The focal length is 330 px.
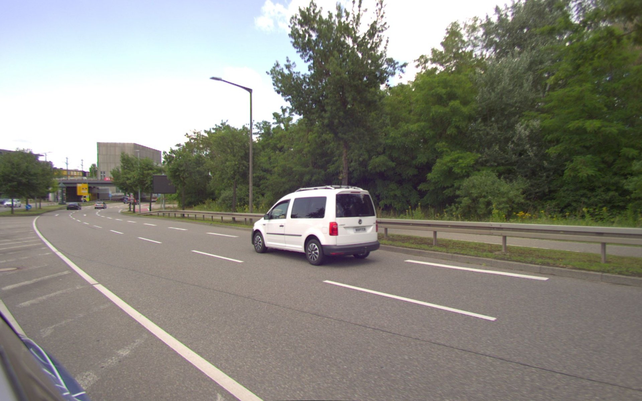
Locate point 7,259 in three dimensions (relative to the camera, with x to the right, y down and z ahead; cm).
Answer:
(-890, 170, 962)

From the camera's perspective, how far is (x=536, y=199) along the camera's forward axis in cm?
1829

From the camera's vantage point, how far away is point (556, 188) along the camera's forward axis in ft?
53.2

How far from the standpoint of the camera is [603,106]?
1421 cm

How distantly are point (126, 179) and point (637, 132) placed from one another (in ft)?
178

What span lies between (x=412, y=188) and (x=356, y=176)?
384cm

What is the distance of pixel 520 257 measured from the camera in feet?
25.0

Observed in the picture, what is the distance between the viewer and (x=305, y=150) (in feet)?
78.4

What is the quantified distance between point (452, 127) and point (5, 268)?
19.4 meters

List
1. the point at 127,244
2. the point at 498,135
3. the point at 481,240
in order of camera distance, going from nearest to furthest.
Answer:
the point at 481,240
the point at 127,244
the point at 498,135

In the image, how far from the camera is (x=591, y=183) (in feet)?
48.3

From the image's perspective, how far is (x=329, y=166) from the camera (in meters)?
22.9

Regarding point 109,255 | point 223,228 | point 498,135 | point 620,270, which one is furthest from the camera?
point 223,228

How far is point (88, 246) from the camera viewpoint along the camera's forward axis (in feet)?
42.2

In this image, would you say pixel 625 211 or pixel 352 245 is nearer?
pixel 352 245

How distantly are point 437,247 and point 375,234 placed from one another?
369cm

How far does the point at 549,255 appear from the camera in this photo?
310 inches

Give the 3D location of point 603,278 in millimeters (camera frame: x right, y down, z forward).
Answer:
(5183, 1388, 6025)

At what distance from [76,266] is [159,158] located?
2690 centimetres

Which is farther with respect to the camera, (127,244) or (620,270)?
(127,244)

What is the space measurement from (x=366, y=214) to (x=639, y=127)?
50.8 feet

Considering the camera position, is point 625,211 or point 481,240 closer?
point 481,240

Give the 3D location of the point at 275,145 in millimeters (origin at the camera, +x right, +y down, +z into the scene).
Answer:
(-4394, -5670, 36273)
